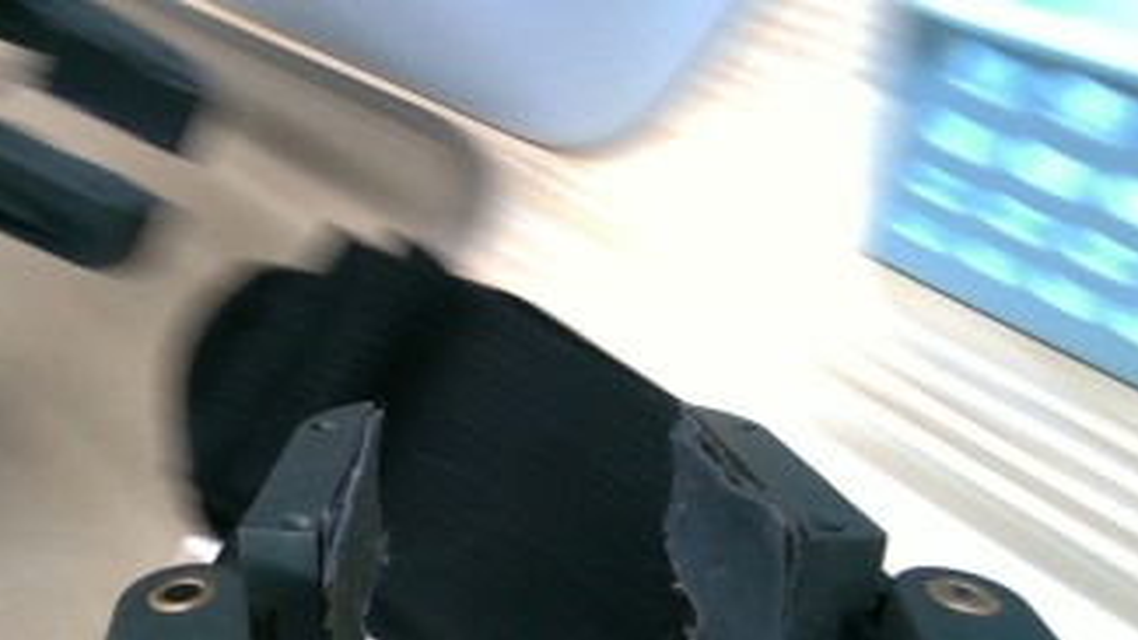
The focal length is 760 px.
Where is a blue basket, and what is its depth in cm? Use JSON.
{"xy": [1038, 208], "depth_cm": 13.6}
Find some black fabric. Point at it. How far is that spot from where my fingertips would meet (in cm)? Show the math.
Where the fingertips would meet: at (517, 462), depth ≈ 11.2 cm
Black fabric: at (526, 603), depth ≈ 17.6 cm
Forward = object depth − fingertip depth = 17.6 − 11.2 = 6.4 cm
Right of the fingertips ≈ 0.7 cm
Down from the fingertips ≈ 3.6 cm
Total distance = √(forward² + right² + down²) = √(6.4² + 0.7² + 3.6²) = 7.4 cm
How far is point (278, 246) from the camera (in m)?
0.24
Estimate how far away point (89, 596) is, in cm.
21.8
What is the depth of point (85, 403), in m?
0.24
